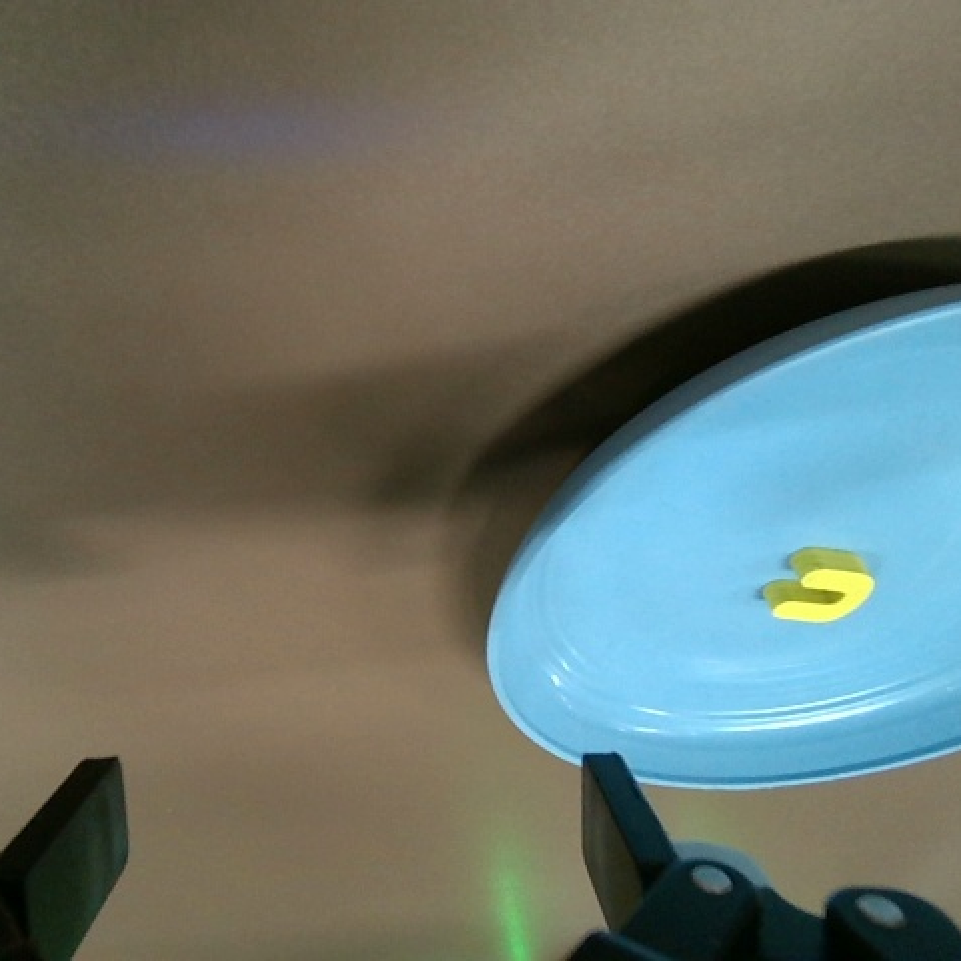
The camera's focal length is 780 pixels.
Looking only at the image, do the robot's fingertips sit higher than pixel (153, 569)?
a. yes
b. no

b.

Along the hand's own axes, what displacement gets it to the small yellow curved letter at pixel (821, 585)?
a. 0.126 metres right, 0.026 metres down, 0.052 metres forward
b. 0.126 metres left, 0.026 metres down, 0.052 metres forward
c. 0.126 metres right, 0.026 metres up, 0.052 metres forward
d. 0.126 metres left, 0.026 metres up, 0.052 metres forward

c.

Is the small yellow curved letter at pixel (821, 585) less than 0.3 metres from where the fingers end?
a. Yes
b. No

a.

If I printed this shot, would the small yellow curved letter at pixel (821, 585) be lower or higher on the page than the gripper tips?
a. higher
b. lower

a.

